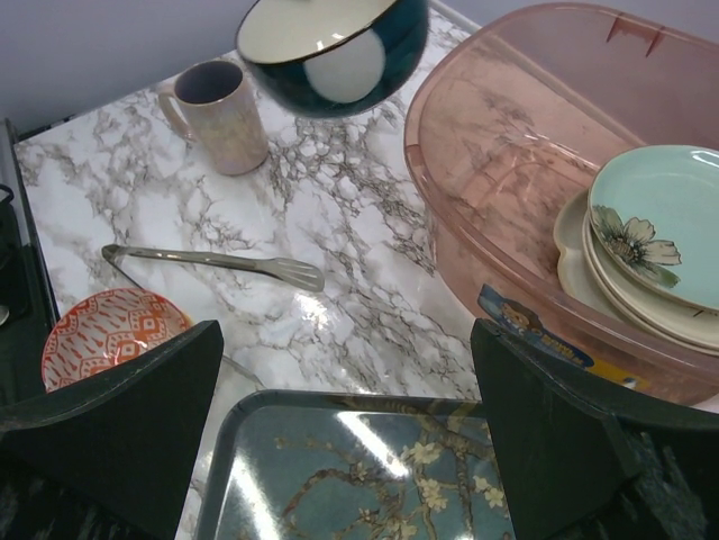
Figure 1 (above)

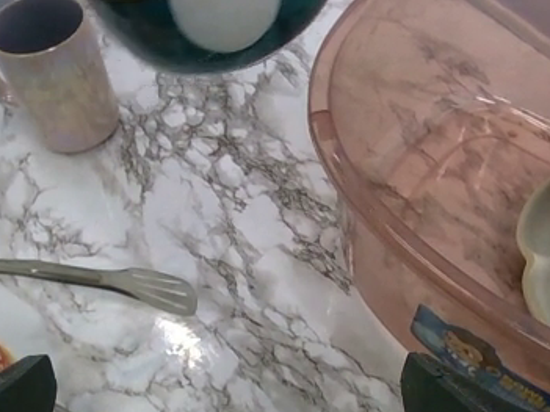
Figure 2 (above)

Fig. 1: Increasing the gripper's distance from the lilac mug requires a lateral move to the right.
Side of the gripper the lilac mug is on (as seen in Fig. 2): left
